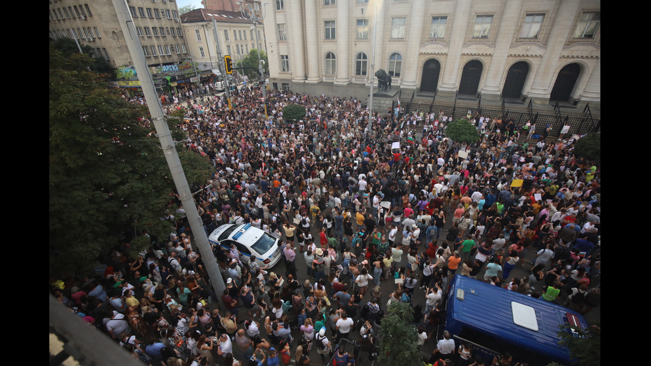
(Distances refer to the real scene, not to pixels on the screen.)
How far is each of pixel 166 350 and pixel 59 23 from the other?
172 feet

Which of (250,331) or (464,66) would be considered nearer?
(250,331)

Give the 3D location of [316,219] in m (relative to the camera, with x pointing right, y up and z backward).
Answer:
(-0.41, -1.60, -11.98)

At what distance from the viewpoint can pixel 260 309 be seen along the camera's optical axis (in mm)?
8052

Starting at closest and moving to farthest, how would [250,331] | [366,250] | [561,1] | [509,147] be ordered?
[250,331]
[366,250]
[509,147]
[561,1]

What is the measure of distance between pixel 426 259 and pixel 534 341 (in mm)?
3709

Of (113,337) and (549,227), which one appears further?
(549,227)

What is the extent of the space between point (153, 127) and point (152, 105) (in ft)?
14.7

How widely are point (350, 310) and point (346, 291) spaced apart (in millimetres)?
799

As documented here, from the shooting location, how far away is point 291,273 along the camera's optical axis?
30.6 ft

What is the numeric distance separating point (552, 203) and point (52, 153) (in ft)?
53.0

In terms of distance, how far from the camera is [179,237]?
1028 centimetres

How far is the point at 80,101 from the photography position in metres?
7.18

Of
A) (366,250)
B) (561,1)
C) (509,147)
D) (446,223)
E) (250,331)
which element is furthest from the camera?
(561,1)

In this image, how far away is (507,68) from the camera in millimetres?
26461

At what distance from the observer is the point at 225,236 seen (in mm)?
10120

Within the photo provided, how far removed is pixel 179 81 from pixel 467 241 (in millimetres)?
47072

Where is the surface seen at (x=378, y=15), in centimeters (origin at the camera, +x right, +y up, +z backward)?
(550, 1750, -2876)

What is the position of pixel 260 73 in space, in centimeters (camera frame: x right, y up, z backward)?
(-606, 1013, -2546)

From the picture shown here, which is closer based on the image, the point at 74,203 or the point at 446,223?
the point at 74,203

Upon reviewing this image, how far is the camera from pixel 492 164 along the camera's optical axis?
14.5m

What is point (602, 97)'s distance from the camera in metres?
3.30

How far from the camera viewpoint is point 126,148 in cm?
859
